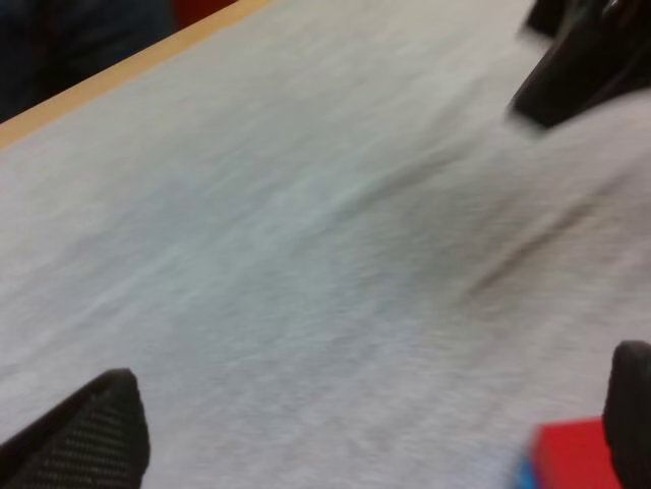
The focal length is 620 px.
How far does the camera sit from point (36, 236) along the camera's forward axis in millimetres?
435

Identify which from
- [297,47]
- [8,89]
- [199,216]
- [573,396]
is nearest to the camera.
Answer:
[573,396]

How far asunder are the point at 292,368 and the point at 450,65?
311 millimetres

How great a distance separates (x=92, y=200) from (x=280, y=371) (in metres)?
0.20

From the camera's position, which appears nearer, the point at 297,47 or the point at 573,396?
the point at 573,396

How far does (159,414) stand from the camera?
359 mm

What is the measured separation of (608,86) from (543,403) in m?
0.17

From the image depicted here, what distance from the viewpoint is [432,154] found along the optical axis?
47.4cm

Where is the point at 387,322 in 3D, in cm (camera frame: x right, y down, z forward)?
(3.1, 4.2, 38.9)

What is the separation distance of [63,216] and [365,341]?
9.27 inches

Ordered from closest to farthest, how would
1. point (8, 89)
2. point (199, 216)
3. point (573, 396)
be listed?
point (573, 396), point (199, 216), point (8, 89)

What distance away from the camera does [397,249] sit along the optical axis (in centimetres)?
42.2

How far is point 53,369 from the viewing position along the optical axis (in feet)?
1.24

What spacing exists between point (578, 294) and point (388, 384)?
0.441 ft

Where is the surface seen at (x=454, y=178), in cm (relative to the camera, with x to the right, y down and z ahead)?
(8.6, -5.6, 45.7)

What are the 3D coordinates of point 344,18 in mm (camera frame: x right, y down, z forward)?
(6, -222, 585)

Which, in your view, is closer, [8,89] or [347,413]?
[347,413]

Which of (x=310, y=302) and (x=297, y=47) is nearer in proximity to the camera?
(x=310, y=302)

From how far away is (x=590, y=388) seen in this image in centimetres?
35.1

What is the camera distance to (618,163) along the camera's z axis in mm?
458

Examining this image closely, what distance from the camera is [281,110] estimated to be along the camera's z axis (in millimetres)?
505

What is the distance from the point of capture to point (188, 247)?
42.7cm

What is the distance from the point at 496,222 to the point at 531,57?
196mm
